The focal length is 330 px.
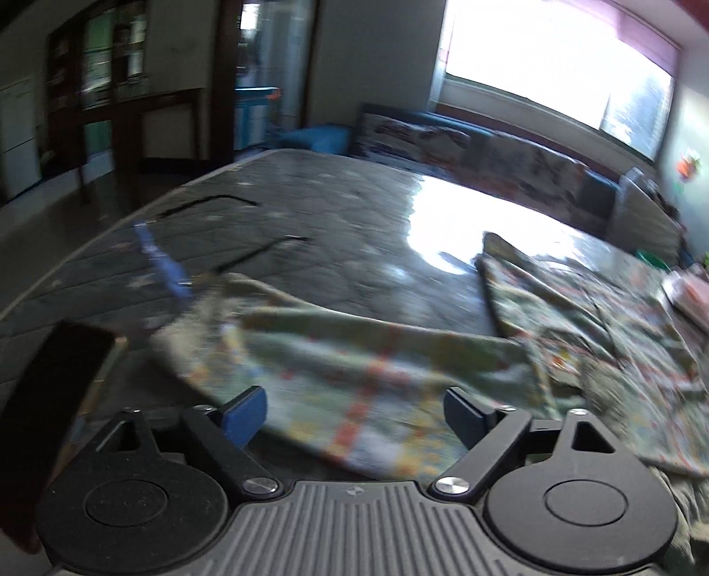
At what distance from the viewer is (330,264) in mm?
312

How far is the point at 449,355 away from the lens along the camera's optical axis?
0.748 feet

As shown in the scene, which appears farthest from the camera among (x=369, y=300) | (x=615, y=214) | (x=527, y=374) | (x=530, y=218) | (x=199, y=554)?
(x=615, y=214)

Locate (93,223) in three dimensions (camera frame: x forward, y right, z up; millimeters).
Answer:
(1705, -1849, 613)

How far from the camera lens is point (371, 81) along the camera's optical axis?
1.702 meters

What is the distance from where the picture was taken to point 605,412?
0.613 feet

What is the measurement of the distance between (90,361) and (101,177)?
3.604 meters

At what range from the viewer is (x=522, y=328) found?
9.96 inches

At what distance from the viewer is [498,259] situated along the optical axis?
0.361 m

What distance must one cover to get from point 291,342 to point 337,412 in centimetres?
6.3

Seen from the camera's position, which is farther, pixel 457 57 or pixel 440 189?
pixel 457 57

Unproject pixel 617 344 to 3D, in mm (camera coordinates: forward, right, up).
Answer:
(271, 279, -36)

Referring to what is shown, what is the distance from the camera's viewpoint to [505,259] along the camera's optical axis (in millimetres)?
366

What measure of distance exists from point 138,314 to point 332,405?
0.172 meters

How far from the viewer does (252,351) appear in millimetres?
214

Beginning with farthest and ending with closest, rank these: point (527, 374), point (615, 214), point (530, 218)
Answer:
point (615, 214), point (530, 218), point (527, 374)

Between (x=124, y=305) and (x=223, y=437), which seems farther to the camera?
(x=124, y=305)

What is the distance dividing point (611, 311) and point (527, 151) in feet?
5.293

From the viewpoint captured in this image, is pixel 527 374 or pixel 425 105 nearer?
pixel 527 374

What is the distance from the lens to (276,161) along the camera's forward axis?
0.574m

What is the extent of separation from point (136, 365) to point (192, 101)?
8.973 feet

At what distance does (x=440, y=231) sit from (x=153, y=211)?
38.4 cm

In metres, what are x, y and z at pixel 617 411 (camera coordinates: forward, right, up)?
(0.187, 0.201, -0.078)
